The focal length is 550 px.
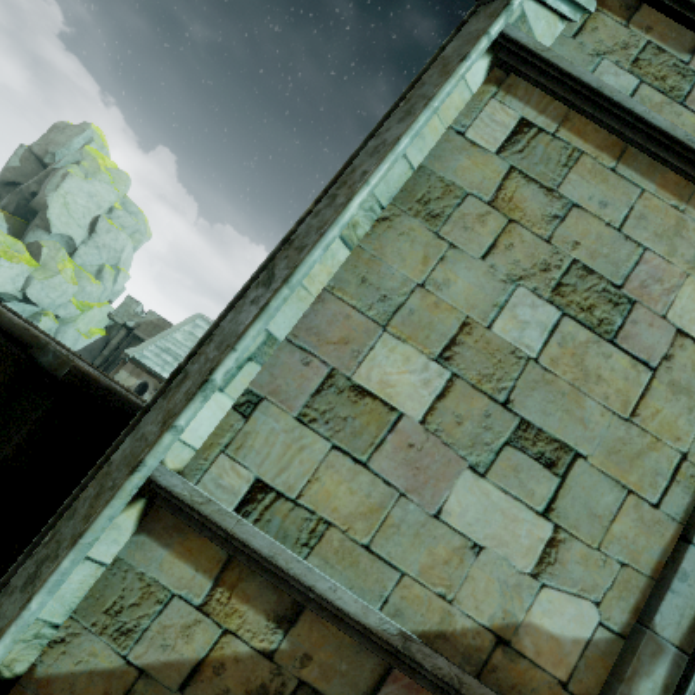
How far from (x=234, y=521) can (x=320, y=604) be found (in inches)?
30.7

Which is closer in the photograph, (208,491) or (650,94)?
(208,491)

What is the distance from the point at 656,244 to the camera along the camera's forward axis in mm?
4344

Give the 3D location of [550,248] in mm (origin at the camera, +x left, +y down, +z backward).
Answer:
(-1631, -786, -4351)

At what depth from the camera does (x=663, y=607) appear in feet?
11.1

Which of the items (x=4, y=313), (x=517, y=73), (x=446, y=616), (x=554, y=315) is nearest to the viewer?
(x=446, y=616)

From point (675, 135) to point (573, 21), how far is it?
167 centimetres

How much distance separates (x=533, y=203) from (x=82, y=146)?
55.6 metres

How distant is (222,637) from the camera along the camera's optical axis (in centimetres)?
350

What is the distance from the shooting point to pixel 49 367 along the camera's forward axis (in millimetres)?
6268

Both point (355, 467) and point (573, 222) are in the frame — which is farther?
point (573, 222)

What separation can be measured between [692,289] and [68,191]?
160ft

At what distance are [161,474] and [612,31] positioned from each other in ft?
18.3

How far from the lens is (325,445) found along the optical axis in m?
3.89

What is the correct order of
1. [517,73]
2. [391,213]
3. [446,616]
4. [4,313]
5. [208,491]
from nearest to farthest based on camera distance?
[446,616]
[208,491]
[391,213]
[517,73]
[4,313]

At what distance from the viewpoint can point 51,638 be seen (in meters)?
3.54

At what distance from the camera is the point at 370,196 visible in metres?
4.41

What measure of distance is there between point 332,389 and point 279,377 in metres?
0.39

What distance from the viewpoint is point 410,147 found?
4.55 meters

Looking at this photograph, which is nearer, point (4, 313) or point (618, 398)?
point (618, 398)

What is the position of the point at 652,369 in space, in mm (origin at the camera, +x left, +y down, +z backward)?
(-2343, 162, -3996)

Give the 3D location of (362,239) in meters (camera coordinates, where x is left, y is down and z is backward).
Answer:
(-0.14, -0.82, -4.41)

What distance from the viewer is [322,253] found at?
4180 mm
